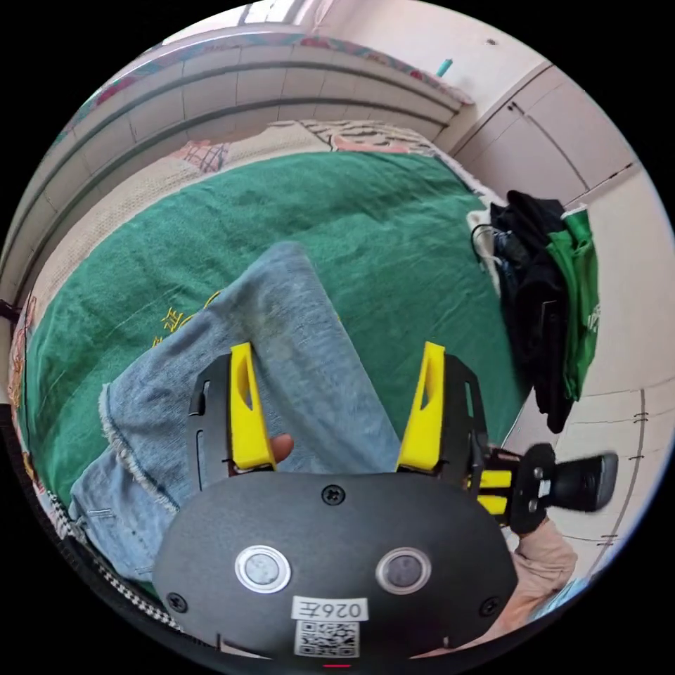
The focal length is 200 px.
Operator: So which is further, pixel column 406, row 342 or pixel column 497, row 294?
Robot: Pixel column 497, row 294
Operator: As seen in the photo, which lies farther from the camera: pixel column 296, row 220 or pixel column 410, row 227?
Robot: Pixel column 410, row 227
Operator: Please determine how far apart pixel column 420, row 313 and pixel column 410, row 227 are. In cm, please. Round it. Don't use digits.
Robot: Nineteen centimetres
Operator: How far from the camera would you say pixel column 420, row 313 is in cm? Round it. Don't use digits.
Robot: Thirty-two centimetres
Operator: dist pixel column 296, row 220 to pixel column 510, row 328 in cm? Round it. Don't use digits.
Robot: Fifty-four centimetres
